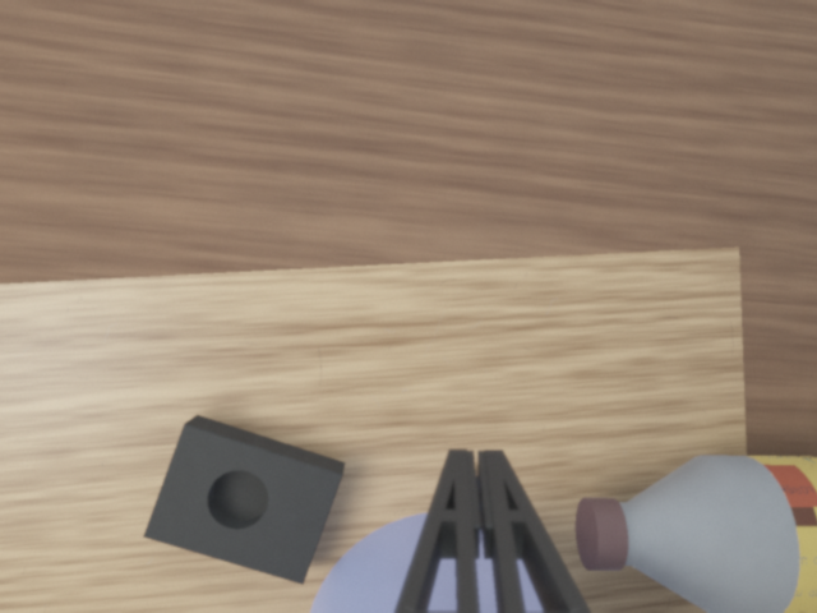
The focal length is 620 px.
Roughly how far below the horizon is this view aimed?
87°

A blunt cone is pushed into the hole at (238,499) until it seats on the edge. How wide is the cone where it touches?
26 mm

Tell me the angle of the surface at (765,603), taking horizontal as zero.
29°

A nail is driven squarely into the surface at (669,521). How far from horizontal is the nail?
44°

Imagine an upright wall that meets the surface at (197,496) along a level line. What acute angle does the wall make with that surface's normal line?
0°

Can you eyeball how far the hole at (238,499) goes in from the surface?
10 mm

